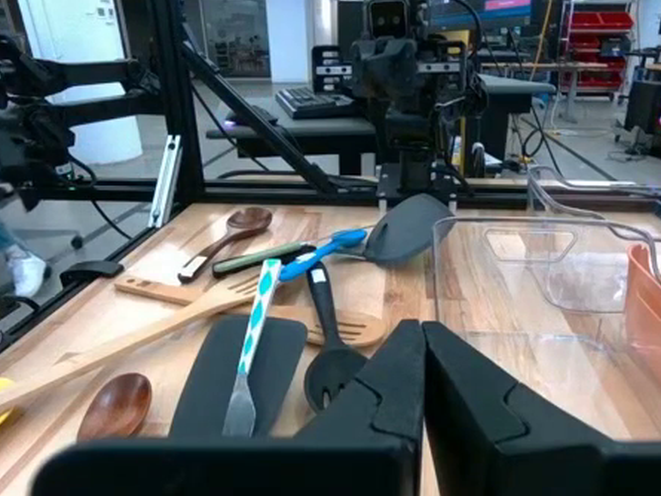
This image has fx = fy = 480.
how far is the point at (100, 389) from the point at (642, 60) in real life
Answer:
approx 603.7 centimeters
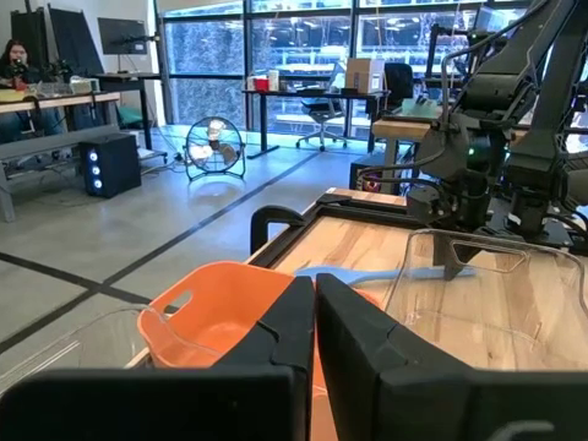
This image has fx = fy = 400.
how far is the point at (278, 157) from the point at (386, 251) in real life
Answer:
approx 424.5 centimeters
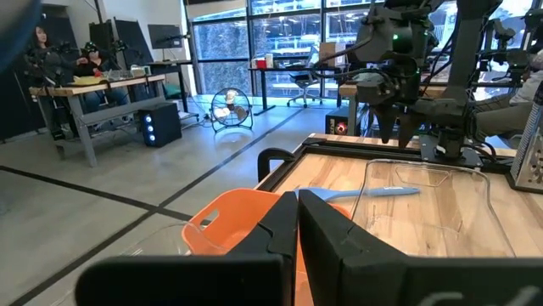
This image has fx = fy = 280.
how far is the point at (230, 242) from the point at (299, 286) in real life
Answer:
approx 13.3 centimeters
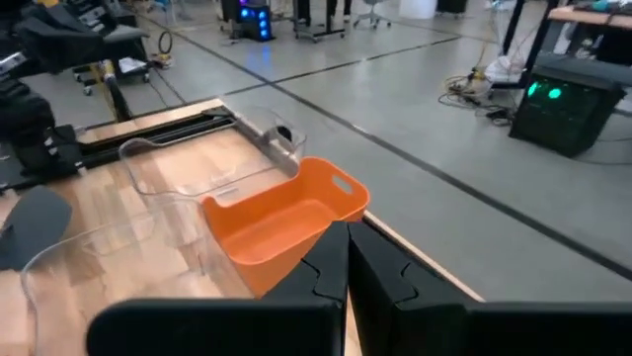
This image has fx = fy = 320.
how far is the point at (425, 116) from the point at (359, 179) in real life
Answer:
approx 117.4 centimeters
